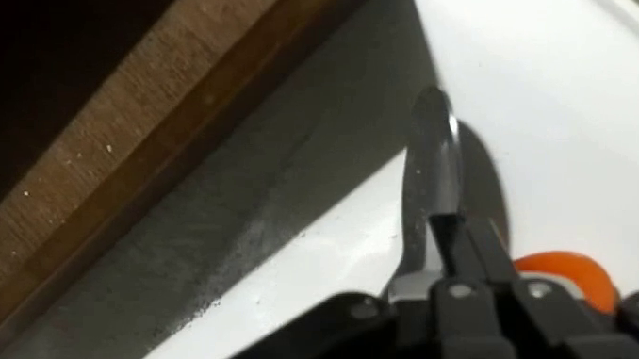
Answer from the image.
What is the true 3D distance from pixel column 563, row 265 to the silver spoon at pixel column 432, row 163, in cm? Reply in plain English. The distance separating pixel column 563, row 265 and the silver spoon at pixel column 432, row 163 is roughly 4.9cm.
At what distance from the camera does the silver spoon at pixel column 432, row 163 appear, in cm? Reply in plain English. Along the camera's viewing axis, the silver spoon at pixel column 432, row 163 is 17.7cm out.
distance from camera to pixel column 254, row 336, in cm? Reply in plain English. Seen from the camera, pixel column 254, row 336 lies at a depth of 24.3cm.
